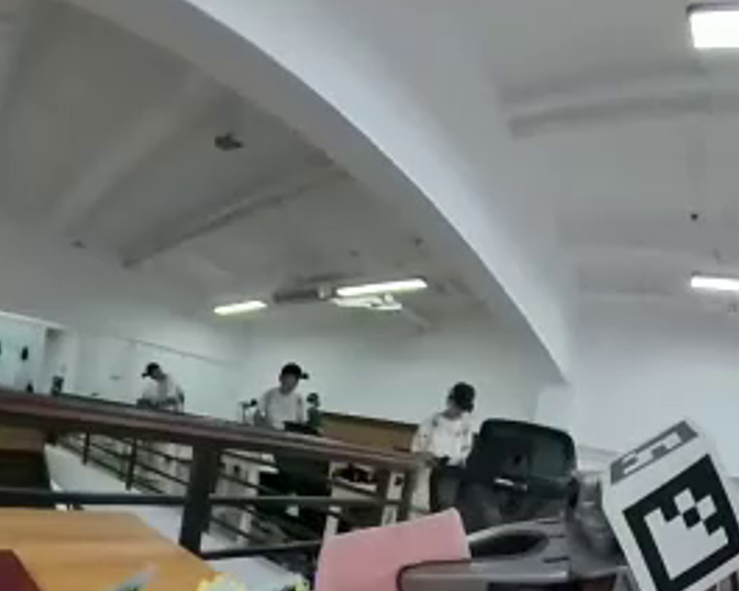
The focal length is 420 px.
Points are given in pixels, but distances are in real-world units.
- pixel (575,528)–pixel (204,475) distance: 1.0 metres.
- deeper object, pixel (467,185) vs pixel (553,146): Pixel (553,146).
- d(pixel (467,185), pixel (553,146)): 1.3 metres.
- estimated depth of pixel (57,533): 0.5 metres.
